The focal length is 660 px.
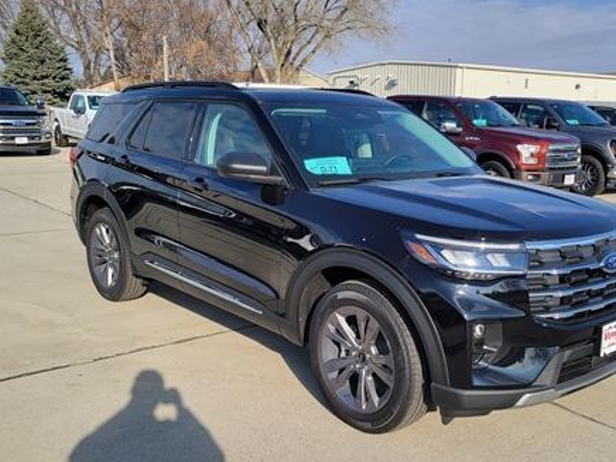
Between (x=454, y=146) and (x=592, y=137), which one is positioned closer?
(x=454, y=146)

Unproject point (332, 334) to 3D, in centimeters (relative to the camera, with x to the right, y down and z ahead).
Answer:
(13, 54, 345)

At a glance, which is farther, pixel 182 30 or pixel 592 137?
pixel 182 30

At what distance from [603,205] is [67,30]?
5175 cm

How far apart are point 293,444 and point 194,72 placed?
38.1 meters

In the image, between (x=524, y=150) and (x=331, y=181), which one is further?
(x=524, y=150)

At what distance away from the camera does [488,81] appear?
36749 mm

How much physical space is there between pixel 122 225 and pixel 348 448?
2791 millimetres

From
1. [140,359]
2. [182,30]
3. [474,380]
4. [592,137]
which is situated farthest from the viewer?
[182,30]

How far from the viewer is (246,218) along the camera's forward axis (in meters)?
3.92

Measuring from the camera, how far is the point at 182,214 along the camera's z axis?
446 cm

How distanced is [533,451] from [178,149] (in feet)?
9.77

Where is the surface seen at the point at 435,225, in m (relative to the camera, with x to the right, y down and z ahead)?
(0.60, -0.03, 3.05)

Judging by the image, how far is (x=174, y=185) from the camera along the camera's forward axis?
4.55 meters

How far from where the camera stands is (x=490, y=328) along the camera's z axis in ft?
9.46

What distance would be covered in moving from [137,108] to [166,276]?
1.44 m

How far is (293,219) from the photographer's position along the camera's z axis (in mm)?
3620

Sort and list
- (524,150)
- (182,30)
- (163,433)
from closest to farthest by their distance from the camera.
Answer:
(163,433) < (524,150) < (182,30)

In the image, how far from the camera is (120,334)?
15.9ft

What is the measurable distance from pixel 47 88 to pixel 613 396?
153 feet

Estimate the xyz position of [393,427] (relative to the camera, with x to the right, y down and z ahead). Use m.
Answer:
(0.42, 0.96, 3.21)

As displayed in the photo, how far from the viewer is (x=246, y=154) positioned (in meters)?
3.70

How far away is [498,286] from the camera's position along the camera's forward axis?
115 inches
